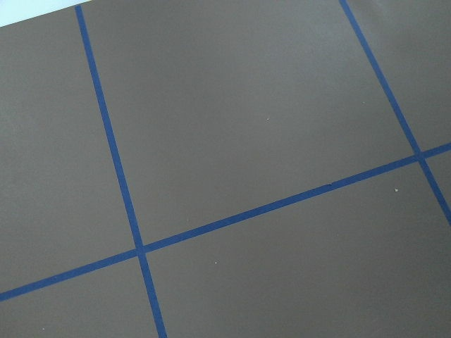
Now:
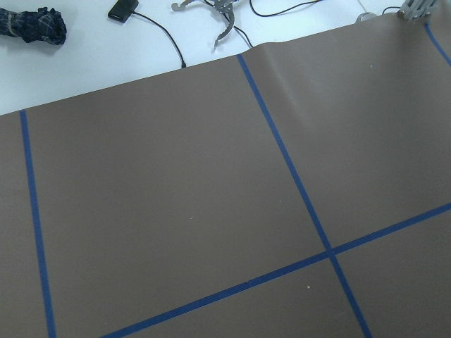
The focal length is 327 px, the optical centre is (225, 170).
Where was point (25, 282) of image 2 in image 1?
[101, 180]
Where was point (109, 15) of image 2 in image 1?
out of view
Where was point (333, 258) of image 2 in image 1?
[423, 161]
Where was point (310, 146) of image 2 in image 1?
[397, 44]
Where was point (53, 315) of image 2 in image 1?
[132, 211]
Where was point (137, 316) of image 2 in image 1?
[218, 214]
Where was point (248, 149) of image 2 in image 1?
[327, 47]
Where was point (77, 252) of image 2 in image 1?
[151, 151]
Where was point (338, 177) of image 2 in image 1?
[428, 77]
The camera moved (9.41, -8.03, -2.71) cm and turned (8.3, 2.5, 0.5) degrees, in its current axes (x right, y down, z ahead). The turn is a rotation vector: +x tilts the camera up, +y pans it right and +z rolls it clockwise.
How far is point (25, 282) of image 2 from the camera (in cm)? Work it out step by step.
Match in image 1: (101, 180)
Lens distortion: small
Without the rotation = (101, 180) rotated by (-8.3, -2.5, -0.5) degrees = (83, 230)
Shift in x = 83 - 25 = 58 px
Pixels from centre = 83 - 225 = -142 px
Depth = (focal length * move right - pixels from centre * move ahead) / shift = (327 * 9.41 - (-142) * (-2.71)) / 58 = (3077.07 - 384.82) / 58 = 2692.25 / 58 = 46.4 cm
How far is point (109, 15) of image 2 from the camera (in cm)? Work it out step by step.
Match in image 1: out of view, so can't triangulate
Depth ≈ 69.0 cm
